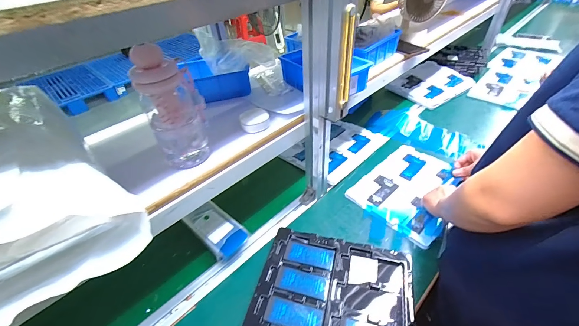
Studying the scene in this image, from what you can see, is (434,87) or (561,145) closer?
(561,145)

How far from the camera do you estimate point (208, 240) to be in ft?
1.80

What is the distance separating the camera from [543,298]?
393 mm

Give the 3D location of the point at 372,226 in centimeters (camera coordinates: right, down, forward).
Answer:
(19.1, 14.7, 61.3)

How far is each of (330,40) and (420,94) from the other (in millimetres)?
767

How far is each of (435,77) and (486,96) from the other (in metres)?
0.20

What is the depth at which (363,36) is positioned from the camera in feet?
2.46

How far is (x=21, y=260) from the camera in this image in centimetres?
27.8

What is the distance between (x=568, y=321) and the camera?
389 millimetres

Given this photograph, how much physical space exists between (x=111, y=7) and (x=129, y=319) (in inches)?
20.73

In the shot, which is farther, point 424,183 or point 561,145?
point 424,183

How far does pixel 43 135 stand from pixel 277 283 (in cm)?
43.2

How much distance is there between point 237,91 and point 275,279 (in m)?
0.43

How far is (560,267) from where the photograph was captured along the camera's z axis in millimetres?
350

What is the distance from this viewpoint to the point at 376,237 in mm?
595

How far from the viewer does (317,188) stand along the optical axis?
2.192 ft

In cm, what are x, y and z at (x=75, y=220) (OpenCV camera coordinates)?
(-25.5, 6.9, 31.6)

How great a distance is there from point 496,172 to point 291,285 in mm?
379

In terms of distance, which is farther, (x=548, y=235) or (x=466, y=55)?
(x=466, y=55)

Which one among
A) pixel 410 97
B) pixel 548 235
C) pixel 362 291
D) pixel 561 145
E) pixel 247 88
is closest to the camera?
pixel 561 145

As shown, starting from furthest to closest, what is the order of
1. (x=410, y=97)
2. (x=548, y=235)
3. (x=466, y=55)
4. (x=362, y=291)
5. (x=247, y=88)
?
(x=466, y=55) > (x=410, y=97) > (x=247, y=88) > (x=362, y=291) > (x=548, y=235)

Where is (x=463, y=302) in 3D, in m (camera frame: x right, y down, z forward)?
(0.308, 0.247, 0.470)

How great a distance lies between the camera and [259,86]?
26.80 inches
